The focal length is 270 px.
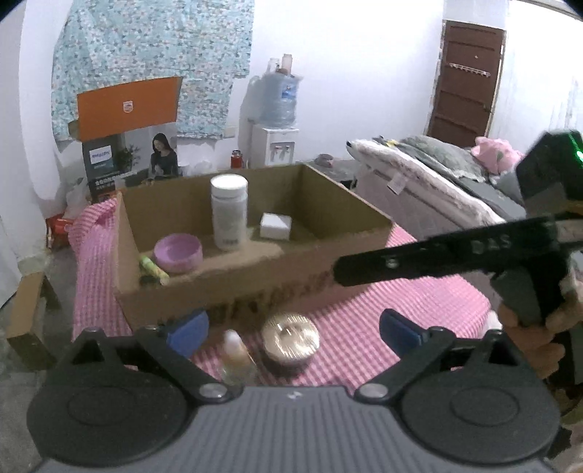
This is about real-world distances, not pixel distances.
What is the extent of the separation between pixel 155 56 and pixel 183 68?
8.80 inches

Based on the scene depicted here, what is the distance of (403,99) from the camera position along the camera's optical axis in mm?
2390

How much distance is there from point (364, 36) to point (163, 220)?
7.973 feet

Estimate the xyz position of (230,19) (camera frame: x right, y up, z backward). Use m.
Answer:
(-0.419, 1.536, -1.296)

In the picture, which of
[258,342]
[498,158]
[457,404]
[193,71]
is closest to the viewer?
[457,404]

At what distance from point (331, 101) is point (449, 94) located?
159.2 cm

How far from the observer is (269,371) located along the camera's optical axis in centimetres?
26.1

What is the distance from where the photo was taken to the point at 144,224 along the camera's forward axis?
1.207 ft

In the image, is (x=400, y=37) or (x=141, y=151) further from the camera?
(x=400, y=37)

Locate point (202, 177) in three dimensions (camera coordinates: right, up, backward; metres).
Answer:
(-0.136, 0.107, -0.382)

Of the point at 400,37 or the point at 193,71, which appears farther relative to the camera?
the point at 400,37

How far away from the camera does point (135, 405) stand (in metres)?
0.049

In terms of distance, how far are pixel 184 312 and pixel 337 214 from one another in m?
0.269

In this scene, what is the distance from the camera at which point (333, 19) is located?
158.6 cm

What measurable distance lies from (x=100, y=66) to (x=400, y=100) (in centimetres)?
268.6

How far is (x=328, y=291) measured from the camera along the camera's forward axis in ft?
1.057

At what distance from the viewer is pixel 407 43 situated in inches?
78.56

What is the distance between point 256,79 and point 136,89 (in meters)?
1.081

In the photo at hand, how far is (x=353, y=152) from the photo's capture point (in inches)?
35.92

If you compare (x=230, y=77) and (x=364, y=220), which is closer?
(x=364, y=220)

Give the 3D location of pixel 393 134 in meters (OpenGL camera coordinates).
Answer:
(1.070, 1.229, -2.590)

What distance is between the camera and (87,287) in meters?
0.304

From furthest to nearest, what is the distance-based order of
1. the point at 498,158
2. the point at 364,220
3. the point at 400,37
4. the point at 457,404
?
the point at 400,37, the point at 498,158, the point at 364,220, the point at 457,404
